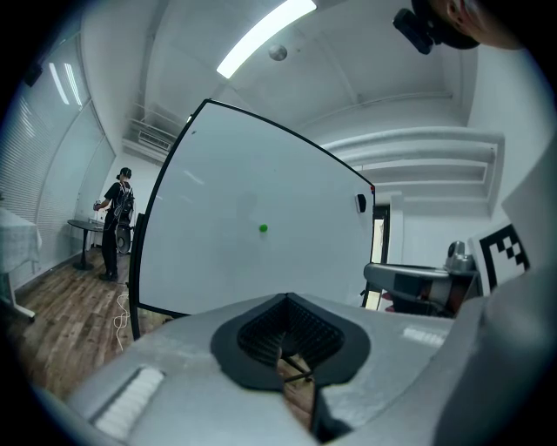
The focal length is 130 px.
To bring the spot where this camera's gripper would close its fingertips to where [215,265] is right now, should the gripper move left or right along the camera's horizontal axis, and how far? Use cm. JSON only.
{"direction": "left", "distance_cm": 24.0}

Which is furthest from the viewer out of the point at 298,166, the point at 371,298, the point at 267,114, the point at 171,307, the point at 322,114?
the point at 267,114

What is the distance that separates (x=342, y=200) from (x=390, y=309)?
65.4 centimetres

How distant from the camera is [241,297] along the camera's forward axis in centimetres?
44.8

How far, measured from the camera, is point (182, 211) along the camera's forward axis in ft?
1.28

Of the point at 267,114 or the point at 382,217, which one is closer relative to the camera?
the point at 382,217

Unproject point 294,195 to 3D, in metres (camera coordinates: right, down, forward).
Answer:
(0.059, -0.132, 0.577)

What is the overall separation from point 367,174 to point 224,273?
1.45 metres

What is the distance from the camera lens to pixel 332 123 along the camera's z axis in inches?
61.24

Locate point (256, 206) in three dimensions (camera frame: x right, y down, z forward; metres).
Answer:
(-0.098, -0.074, 0.502)

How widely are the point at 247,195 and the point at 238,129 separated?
0.32m

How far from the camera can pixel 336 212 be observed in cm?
67.6

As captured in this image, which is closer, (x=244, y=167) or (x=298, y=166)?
(x=244, y=167)

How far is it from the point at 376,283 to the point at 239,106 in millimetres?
2886

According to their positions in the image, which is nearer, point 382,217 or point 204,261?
point 204,261

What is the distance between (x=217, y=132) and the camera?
17.88 inches

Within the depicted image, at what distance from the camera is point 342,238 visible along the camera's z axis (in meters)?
0.68

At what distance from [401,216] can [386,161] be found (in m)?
0.50

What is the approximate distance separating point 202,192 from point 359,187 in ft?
2.97

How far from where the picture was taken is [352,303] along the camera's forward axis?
0.69m

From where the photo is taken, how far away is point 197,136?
0.42 metres

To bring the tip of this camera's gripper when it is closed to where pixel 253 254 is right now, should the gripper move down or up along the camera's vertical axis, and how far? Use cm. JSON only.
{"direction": "down", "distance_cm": 6.0}

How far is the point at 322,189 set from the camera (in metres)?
0.65

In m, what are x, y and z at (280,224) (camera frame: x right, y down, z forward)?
(-0.003, -0.002, 0.537)

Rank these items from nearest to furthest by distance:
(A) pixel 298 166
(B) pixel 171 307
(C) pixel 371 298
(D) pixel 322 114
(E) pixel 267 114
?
(B) pixel 171 307
(A) pixel 298 166
(C) pixel 371 298
(D) pixel 322 114
(E) pixel 267 114

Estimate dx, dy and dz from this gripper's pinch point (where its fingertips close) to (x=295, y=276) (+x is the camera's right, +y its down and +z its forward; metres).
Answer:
(0.053, 0.171, 0.435)

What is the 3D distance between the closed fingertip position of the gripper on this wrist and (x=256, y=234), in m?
0.40
